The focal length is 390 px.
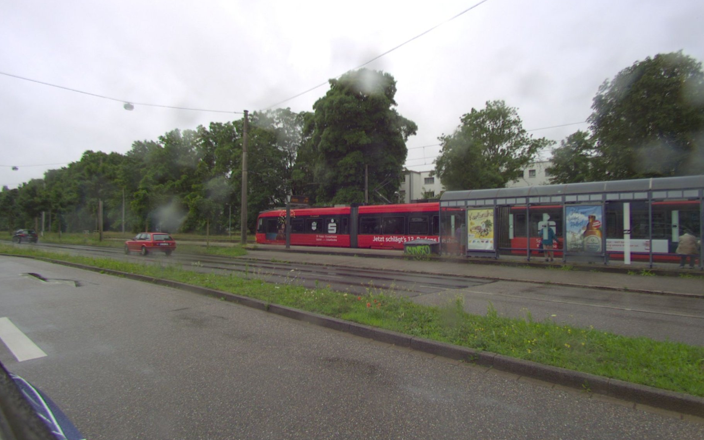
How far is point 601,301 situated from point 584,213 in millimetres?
3090

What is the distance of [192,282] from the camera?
925 centimetres

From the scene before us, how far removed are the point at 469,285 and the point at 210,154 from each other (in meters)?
52.9

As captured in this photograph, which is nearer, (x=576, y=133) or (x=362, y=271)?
(x=362, y=271)

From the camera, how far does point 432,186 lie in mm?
79306

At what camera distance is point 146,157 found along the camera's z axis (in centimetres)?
6727

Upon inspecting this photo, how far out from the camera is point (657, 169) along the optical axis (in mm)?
35804

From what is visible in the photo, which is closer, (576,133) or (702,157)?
(702,157)

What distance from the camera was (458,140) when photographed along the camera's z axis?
4735 centimetres

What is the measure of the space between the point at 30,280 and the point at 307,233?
70.9ft

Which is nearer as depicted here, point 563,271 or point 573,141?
point 563,271

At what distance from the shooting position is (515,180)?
2766 inches

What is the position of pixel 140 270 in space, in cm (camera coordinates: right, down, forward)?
(-659, 151, 1207)

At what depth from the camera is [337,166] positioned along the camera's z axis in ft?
131

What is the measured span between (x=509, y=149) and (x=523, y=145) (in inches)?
117

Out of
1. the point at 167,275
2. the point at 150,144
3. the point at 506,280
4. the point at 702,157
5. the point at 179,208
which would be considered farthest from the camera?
the point at 150,144

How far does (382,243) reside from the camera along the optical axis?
88.9ft

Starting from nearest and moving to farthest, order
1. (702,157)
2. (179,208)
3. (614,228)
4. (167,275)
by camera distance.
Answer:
(167,275), (614,228), (702,157), (179,208)

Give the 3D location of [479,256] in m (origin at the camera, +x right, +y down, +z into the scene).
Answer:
(5.53, 1.54, 16.75)

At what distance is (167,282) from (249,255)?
14.6 m

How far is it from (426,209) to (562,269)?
37.0 ft

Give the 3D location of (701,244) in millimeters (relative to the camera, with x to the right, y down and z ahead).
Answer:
(11258, 748, 12439)

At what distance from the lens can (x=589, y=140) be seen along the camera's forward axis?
53285mm
